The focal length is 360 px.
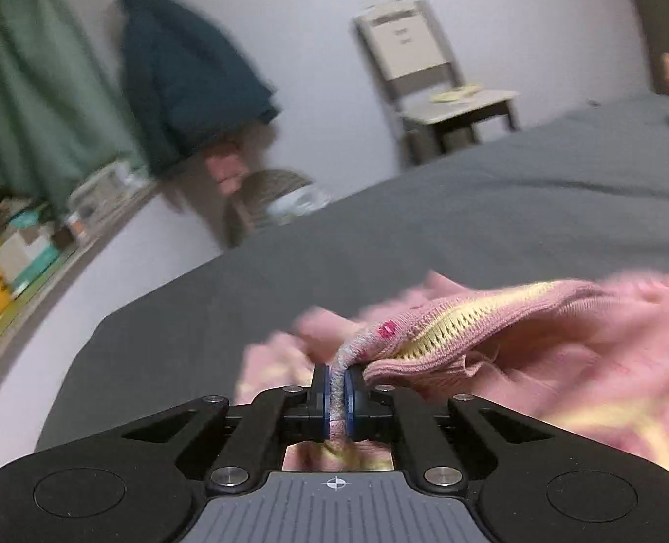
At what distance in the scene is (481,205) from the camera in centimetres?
48.0

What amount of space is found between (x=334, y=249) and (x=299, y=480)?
0.480 meters

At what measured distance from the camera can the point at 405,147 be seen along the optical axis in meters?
1.731

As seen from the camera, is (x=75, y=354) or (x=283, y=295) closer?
(x=283, y=295)

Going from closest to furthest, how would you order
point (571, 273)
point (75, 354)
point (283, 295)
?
point (571, 273), point (283, 295), point (75, 354)

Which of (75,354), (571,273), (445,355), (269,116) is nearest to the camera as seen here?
(445,355)

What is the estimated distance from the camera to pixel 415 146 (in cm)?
163.6

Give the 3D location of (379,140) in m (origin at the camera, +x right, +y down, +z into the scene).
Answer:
(0.218, -0.638, 1.706)

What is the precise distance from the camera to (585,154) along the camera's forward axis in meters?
0.501

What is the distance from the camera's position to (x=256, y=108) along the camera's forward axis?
1252mm

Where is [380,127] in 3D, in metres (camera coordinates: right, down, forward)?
(0.220, -0.694, 1.674)

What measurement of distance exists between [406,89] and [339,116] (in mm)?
339

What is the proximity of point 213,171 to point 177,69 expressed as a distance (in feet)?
1.369

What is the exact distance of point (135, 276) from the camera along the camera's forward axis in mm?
938

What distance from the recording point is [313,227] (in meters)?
0.622

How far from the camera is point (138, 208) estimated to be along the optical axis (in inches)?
43.04

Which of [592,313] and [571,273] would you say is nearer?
[592,313]

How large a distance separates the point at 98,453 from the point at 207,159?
4.517 feet

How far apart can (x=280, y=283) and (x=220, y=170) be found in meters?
0.956

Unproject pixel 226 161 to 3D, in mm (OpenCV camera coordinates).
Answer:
(-412, -423, 1323)

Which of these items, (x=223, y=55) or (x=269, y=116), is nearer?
(x=223, y=55)

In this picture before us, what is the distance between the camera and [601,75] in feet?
5.227

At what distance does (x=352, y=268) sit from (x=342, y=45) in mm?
1420
